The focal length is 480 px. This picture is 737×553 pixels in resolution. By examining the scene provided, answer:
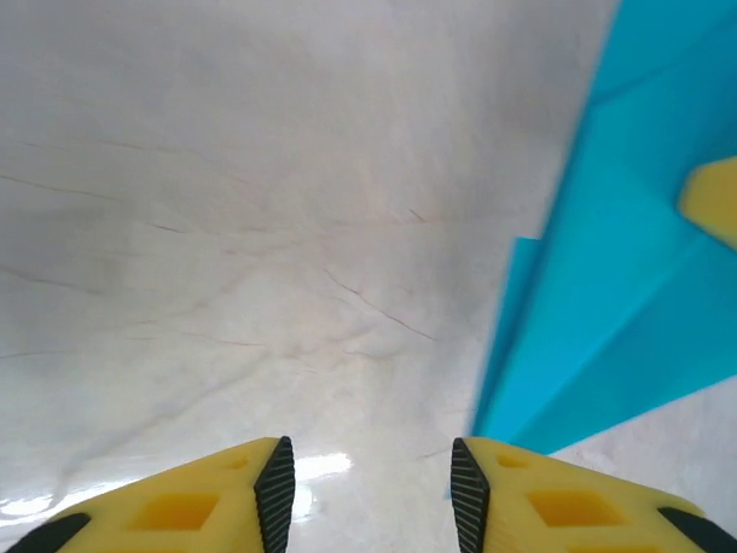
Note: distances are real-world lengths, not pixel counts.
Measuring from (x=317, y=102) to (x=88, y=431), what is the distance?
0.124m

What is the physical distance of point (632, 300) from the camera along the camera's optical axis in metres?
0.155

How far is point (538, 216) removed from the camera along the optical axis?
0.225m

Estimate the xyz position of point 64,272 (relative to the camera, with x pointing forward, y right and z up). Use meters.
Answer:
(0.127, -0.082, 0.001)

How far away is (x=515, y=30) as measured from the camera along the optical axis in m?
0.207

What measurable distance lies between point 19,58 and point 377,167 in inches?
4.28

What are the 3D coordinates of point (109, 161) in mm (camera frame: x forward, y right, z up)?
(131, -72, 32)

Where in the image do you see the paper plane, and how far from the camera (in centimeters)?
[616, 306], 15.4 centimeters

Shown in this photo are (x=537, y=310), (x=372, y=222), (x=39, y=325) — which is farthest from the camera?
(x=372, y=222)

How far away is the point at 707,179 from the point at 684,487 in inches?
11.19

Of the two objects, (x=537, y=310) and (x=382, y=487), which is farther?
(x=382, y=487)

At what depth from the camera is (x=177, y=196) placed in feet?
0.462

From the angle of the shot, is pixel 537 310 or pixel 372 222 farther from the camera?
pixel 372 222

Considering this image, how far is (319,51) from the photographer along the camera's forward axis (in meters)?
0.161

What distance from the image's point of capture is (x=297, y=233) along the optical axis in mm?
162

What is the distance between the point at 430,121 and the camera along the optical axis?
0.188 meters

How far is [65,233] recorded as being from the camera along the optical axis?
127 millimetres

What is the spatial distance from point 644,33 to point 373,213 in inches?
4.16
